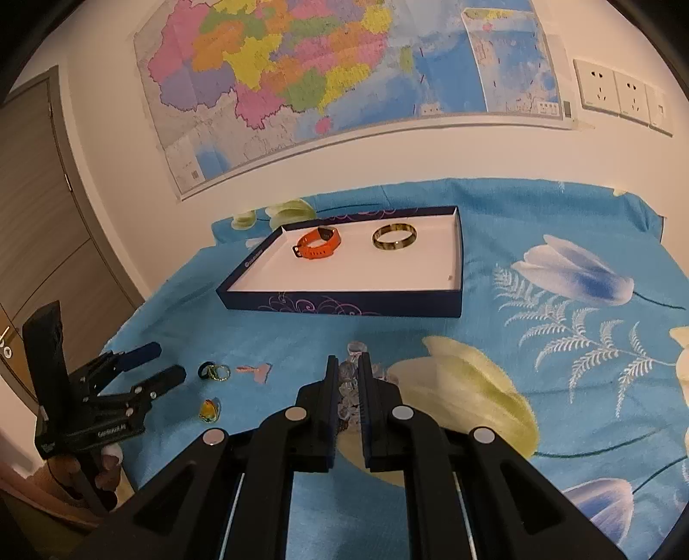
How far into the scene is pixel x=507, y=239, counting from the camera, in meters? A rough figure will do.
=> ~0.28 m
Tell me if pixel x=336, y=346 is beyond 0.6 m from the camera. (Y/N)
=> N
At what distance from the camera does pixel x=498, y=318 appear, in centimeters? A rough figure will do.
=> ~20 cm
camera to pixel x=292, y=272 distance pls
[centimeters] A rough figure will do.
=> ~36 cm
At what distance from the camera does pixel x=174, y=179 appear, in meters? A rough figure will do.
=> ~0.59 m
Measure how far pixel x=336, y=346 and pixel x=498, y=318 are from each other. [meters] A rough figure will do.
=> ~0.15 m
